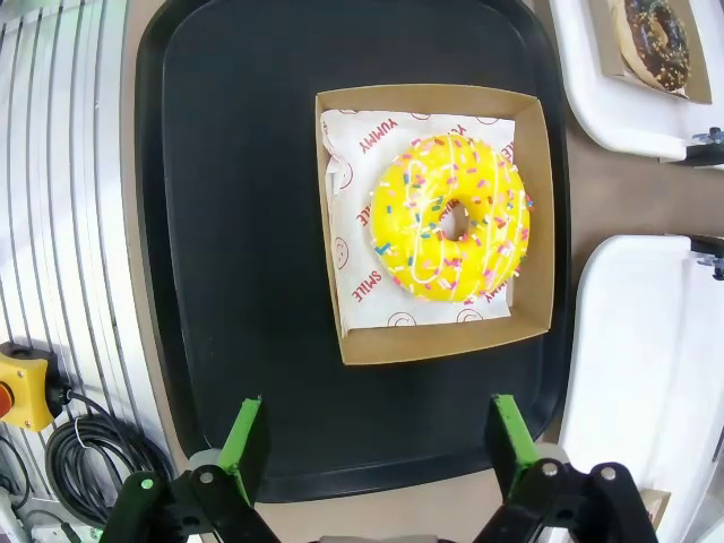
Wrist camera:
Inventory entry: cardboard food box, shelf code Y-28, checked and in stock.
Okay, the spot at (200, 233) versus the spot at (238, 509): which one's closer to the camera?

spot at (238, 509)

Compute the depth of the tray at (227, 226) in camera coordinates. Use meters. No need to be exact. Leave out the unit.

0.23

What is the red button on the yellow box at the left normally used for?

Stopping a machine in an emergency.

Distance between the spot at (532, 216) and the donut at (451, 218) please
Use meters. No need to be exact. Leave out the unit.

0.05

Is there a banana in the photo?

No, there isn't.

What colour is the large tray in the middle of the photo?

The large tray in the middle is black.

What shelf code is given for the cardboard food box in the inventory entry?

The shelf code is Y-28.

